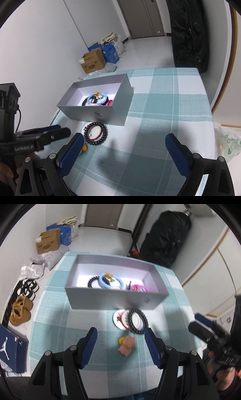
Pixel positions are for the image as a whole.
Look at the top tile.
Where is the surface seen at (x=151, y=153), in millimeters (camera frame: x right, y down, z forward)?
(50, 89, 142)

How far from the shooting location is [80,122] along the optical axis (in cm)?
25.3

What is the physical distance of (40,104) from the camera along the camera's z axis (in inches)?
32.40

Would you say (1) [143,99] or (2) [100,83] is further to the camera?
(2) [100,83]

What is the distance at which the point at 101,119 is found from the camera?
208 mm

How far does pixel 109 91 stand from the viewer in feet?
0.92

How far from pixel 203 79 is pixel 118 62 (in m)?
1.25

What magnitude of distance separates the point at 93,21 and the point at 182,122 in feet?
5.90

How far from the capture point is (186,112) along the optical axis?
0.552 feet

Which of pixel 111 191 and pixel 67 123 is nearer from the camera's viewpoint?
pixel 111 191

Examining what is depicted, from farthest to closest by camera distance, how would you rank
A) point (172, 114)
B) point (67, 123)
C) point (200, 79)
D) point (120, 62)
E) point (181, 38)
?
point (120, 62) → point (181, 38) → point (67, 123) → point (200, 79) → point (172, 114)

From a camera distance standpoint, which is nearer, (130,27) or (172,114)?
(172,114)

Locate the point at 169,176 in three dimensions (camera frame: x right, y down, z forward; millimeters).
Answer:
(72, 114, 104)

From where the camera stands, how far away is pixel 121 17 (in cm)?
186.1

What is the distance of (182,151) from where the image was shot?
6.6cm

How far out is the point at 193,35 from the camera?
247mm

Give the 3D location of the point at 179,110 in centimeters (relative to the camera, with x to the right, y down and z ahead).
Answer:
(11.7, 2.3, 17.7)

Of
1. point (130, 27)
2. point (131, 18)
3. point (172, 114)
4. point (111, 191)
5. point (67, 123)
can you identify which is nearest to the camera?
point (111, 191)

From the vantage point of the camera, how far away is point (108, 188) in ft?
0.39

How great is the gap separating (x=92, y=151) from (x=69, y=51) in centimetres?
124.0

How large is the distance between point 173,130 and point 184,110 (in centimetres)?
4.8

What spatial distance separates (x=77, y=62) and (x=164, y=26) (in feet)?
6.39

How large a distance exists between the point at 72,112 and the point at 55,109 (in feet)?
3.20
